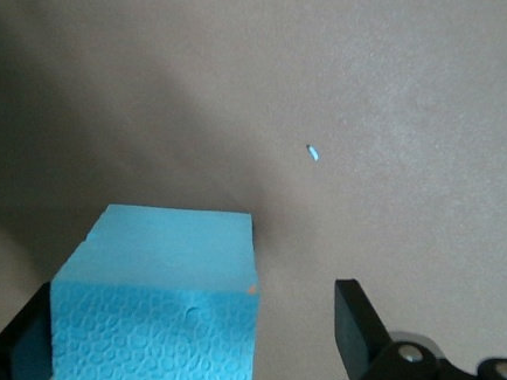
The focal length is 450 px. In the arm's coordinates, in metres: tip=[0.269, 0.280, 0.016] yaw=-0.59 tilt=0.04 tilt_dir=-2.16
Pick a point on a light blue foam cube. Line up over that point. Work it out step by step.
Light blue foam cube: at (159, 319)
Where the gripper would land: (203, 288)
Gap right in the image ~ -0.009 m
Gap up in the image ~ 0.013 m, after correcting for the viewing angle (in raw pixels, the point is below the landing spot)
Image right, in the arm's axes = (cos(yaw), sin(yaw)) = (cos(-0.59), sin(-0.59)) = (0.831, -0.556)
Image up, in the arm's axes = (-sin(yaw), cos(yaw)) = (0.556, 0.831)
Move = gap right * image right + gap up * image up = -0.009 * (0.831, -0.556) + 0.013 * (0.556, 0.831) = (0.000, 0.016) m
Target = tip + move = (0.269, 0.280) + (0.000, 0.016) = (0.269, 0.296) m
Distance to move = sqrt(0.000**2 + 0.016**2) = 0.016 m
Lined up to begin with (within 0.02 m)? 0.016 < 0.02, so yes
